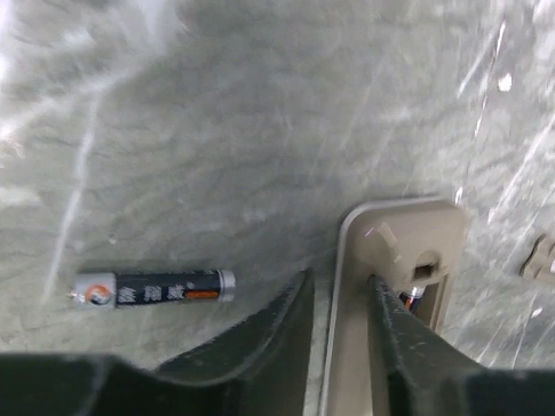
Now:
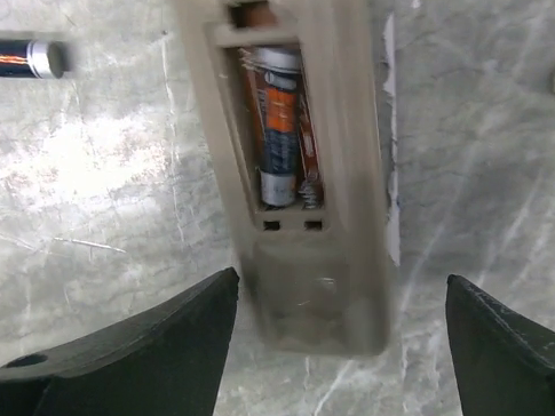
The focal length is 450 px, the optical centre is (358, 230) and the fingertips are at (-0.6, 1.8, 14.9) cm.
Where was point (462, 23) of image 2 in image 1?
[485, 240]
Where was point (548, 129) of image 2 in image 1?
[511, 296]
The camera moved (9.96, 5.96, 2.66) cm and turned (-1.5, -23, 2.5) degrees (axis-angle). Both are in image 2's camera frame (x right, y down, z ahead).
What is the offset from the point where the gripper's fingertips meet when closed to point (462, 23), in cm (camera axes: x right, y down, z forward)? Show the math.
In image 1: (485, 240)
Lens distortion: small
Corrected for the turn = (485, 240) rotated by (1.5, 23, -2.5) degrees = (719, 218)
Disparity in x = 719 - 462 = 257 px
Pixels from centre = 719 - 358 = 361 px
Depth = (focal length · move right - pixels from centre · move ahead) / disparity = (450 · 9.96 - 361 · 2.66) / 257 = (4482 - 960.26) / 257 = 3521.74 / 257 = 13.7 cm
Right of the camera = (x - centre x) · depth / focal length = (462 - 358) · 13.7 / 450 = 3.2 cm
Down from the camera = (y - centre y) · depth / focal length = (23 - 230) · 13.7 / 450 = -6.3 cm
Offset = (right, down, depth) - fingertips = (3.2, -6.3, 13.7) - (-0.6, 1.8, 14.9) = (3.8, -8.1, -1.2) cm
Is that point where the fingertips would close? no
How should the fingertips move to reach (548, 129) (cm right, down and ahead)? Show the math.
In image 1: (511, 296)
Lens distortion: small
Corrected for the turn = (511, 296) rotated by (1.5, 23, -2.5) degrees = (762, 287)
Disparity in x = 762 - 548 = 214 px
Pixels from centre = 762 - 358 = 404 px
Depth = (focal length · move right - pixels from centre · move ahead) / disparity = (450 · 9.96 - 404 · 2.66) / 214 = (4482 - 1074.64) / 214 = 3407.36 / 214 = 15.9 cm
Right of the camera = (x - centre x) · depth / focal length = (548 - 358) · 15.9 / 450 = 6.7 cm
Down from the camera = (y - centre y) · depth / focal length = (129 - 230) · 15.9 / 450 = -3.6 cm
Offset = (right, down, depth) - fingertips = (6.7, -3.6, 15.9) - (-0.6, 1.8, 14.9) = (7.3, -5.4, 1.0) cm
Is that point where the fingertips would close? no
